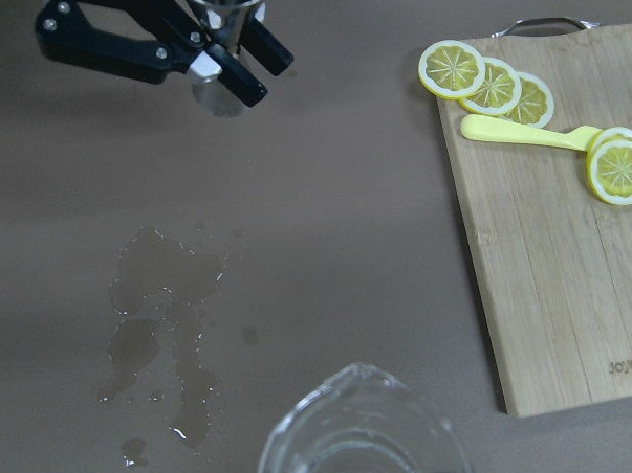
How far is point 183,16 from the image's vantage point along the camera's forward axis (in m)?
0.240

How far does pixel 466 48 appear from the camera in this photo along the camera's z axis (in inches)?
16.98

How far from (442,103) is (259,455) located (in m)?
0.333

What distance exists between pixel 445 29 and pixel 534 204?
0.189m

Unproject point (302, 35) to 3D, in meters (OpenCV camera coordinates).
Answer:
(-0.013, -0.188, 0.451)

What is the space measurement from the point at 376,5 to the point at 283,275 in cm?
27.5

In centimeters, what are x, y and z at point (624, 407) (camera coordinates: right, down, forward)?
(25.6, 14.3, 40.3)

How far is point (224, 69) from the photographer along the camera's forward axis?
251 millimetres

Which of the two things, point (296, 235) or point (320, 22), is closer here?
point (296, 235)

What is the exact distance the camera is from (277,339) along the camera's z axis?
0.392 meters

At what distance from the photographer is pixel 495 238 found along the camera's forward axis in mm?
406

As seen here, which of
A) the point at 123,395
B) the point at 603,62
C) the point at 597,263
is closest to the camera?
the point at 123,395

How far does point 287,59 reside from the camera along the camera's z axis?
0.892ft

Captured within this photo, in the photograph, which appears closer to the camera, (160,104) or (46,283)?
(46,283)

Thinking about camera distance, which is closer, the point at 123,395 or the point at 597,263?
the point at 123,395

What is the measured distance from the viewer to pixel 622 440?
15.62 inches

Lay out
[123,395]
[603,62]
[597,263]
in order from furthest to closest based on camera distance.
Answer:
[603,62], [597,263], [123,395]

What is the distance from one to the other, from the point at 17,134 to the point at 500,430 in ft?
1.543

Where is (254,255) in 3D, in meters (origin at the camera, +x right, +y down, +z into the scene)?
(-0.052, 0.016, 0.405)

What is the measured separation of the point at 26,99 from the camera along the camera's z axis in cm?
41.7

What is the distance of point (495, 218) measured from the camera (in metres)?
0.410

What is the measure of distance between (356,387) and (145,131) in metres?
0.281

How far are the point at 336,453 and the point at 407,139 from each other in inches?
10.67
